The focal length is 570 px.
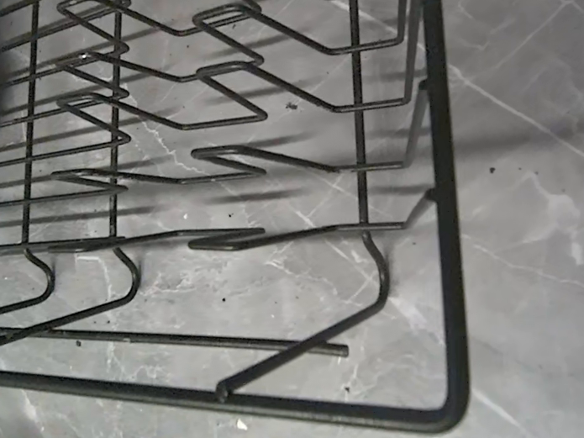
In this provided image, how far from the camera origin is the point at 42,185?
1.231 feet

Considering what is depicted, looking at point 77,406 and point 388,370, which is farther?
point 77,406

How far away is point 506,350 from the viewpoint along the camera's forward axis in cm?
23.6

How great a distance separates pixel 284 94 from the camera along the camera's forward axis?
0.290 meters

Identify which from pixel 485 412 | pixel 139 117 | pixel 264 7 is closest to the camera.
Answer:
pixel 485 412

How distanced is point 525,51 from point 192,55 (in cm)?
17.9

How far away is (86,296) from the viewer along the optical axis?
1.146ft

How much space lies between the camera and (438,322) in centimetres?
24.9

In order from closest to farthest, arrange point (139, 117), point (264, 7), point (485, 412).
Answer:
point (485, 412), point (264, 7), point (139, 117)

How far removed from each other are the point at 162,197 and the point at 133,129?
4.8 cm

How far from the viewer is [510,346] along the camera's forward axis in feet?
0.771

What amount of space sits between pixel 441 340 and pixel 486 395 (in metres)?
0.025

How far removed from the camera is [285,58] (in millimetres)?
290

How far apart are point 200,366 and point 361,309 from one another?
0.096 m

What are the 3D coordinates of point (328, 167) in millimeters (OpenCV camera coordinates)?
(18, -25, 272)

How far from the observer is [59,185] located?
36.6 centimetres

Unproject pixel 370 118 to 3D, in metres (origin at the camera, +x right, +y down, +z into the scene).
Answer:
(0.037, -0.046, 0.267)

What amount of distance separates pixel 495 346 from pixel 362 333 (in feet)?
0.185

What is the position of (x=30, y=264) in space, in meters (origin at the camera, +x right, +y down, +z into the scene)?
(-0.175, 0.027, 0.377)

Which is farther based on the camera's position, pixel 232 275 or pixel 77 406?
pixel 77 406

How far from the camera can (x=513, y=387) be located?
0.234 metres

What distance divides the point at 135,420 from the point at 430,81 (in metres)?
0.261
